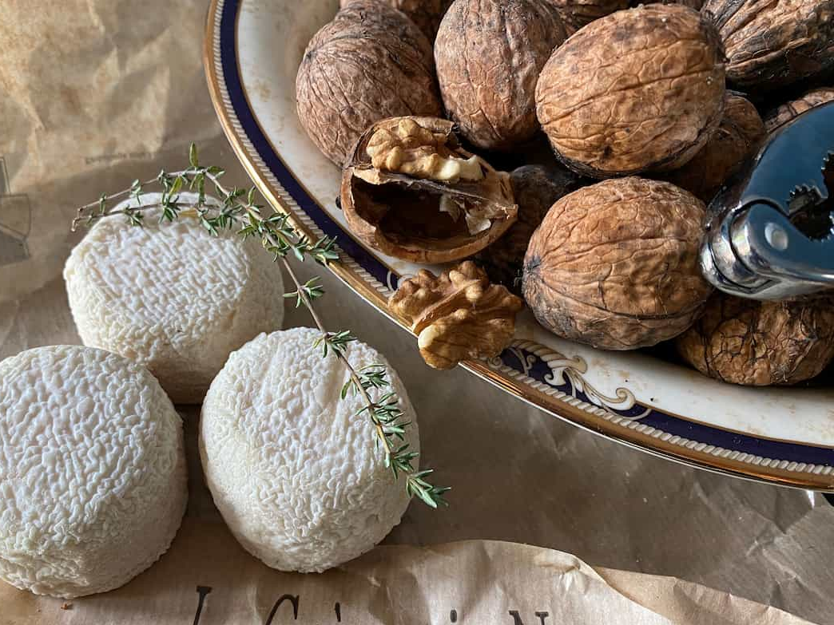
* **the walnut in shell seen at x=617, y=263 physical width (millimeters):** 34
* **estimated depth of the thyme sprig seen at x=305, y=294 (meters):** 0.247
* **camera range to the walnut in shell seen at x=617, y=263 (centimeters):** 22.5
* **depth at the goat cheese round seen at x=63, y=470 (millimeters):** 234
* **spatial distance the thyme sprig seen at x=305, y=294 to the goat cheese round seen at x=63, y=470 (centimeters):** 6.3
